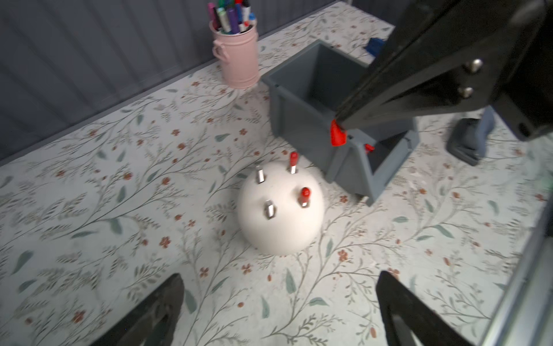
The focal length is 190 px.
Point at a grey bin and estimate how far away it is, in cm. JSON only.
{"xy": [310, 83], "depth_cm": 42.3}
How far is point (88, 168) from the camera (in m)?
0.375
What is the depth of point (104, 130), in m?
0.420
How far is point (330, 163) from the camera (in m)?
0.330
